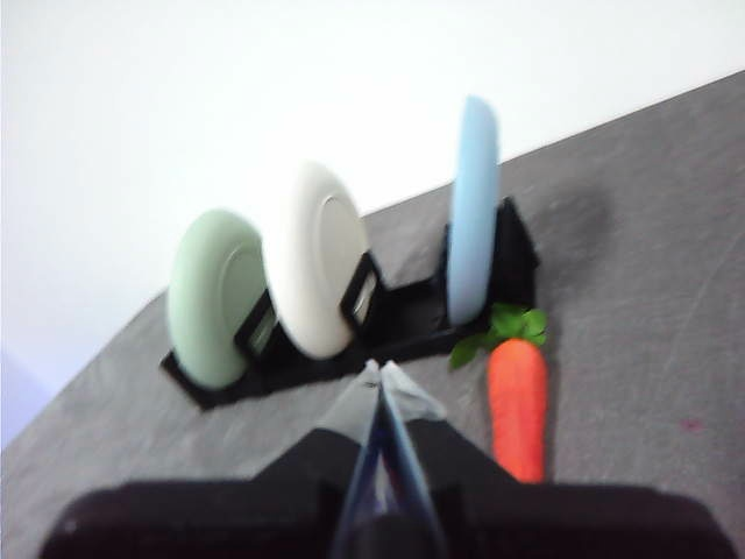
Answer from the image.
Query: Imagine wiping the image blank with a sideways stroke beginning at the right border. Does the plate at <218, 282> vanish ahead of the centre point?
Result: no
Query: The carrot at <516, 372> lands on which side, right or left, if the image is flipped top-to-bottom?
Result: right
